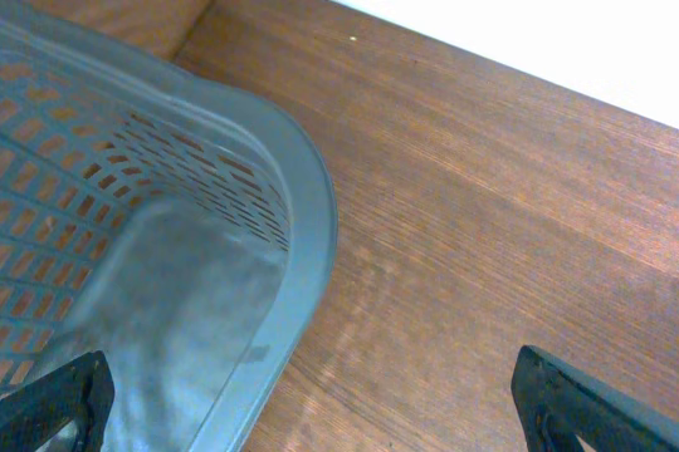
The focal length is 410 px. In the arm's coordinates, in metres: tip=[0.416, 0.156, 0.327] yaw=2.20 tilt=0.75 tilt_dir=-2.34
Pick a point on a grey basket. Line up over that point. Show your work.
Grey basket: at (72, 136)
Going straight down, the gripper lands at: (366, 352)
Error right in the picture ≈ -0.240 m
Error up in the picture ≈ 0.176 m
Picture right, in the arm's axes = (cos(yaw), sin(yaw)) = (cos(2.20), sin(2.20)) = (-0.589, 0.808)
Picture up, in the arm's axes = (-sin(yaw), cos(yaw)) = (-0.808, -0.589)
Move = error right × picture right + error up × picture up = -0.240 × (-0.589, 0.808) + 0.176 × (-0.808, -0.589) = (-0.001, -0.298) m
Goal = tip + move = (0.416, 0.156) + (-0.001, -0.298) = (0.415, -0.142) m
Distance to move = √((-0.001)² + (-0.298)²) = 0.298 m
Lined up before moving (within 0.02 m)? 0.298 ≥ 0.02, so no
